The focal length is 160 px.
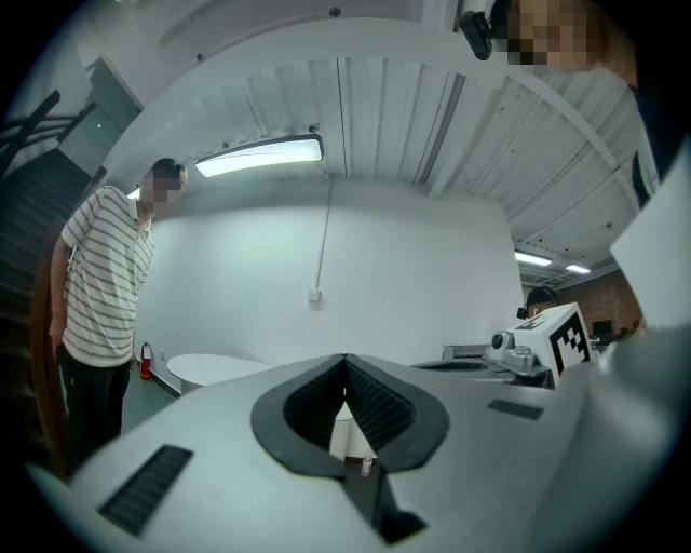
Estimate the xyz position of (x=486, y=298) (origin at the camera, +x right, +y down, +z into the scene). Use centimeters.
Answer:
(117.5, 18.5, 112.5)

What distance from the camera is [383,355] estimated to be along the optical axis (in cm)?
105.7

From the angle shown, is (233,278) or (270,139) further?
(233,278)

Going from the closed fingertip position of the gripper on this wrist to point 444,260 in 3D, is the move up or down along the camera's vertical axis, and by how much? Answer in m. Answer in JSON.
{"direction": "up", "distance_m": 0.186}

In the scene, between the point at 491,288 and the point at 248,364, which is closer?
the point at 248,364

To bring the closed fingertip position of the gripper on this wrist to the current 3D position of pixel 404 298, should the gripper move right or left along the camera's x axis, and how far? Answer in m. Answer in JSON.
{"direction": "right", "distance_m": 0.417}

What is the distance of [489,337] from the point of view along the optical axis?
1035 millimetres

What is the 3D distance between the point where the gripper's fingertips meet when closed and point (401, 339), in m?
1.11

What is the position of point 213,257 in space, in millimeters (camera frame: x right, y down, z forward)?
(-1367, -197, 1387)

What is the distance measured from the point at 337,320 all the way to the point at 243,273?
3.052 ft

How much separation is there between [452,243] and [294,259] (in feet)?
4.50

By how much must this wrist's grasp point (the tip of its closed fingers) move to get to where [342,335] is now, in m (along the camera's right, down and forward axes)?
(-0.039, 0.368, 1.020)

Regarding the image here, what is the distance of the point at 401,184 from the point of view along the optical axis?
4.780ft

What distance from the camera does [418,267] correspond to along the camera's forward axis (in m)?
1.22

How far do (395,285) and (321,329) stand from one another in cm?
64.3

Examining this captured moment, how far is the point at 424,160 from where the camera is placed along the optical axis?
122.7 centimetres

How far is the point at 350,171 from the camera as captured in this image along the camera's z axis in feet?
4.84

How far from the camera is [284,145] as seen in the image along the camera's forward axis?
89.5 centimetres

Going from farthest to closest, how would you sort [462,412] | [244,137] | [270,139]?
[244,137]
[270,139]
[462,412]

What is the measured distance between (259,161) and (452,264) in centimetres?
175.2

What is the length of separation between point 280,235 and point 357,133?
111.3 cm

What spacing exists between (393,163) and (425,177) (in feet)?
1.20

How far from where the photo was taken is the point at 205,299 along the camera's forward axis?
50.30 inches

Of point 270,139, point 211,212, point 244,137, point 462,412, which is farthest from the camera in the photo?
point 211,212

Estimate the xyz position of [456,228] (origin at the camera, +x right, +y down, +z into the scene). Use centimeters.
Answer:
(100.2, -44.6, 130.4)

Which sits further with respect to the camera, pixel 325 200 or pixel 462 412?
pixel 325 200

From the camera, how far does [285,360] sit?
1.11 m
